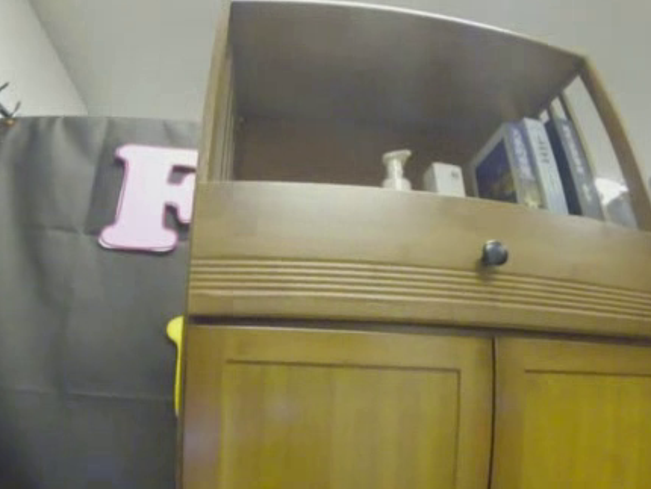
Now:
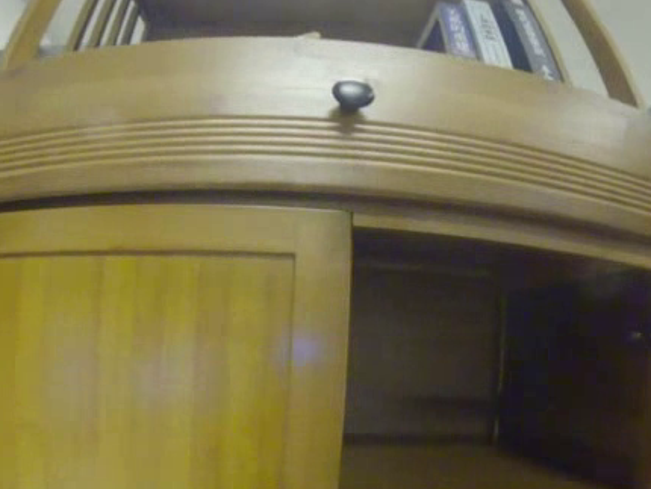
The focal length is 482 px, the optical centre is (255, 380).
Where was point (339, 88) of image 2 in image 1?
[485, 248]
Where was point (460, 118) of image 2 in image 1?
[553, 265]
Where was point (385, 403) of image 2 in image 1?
hidden
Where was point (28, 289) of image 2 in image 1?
[273, 390]
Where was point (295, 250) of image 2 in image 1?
[460, 367]
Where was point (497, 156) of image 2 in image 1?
[574, 294]
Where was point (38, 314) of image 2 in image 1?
[283, 409]
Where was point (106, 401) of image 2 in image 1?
[337, 473]
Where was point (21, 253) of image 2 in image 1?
[265, 361]
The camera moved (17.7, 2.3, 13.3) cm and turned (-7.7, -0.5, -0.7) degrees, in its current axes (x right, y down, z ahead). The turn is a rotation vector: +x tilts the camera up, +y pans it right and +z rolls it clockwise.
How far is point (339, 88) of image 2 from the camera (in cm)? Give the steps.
In image 1: (485, 248)
Lens distortion: too large to triangulate
Depth ≈ 25.9 cm
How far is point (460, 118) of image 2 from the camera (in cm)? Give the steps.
In image 1: (553, 265)
Lens distortion: too large to triangulate
Depth ≈ 27.8 cm
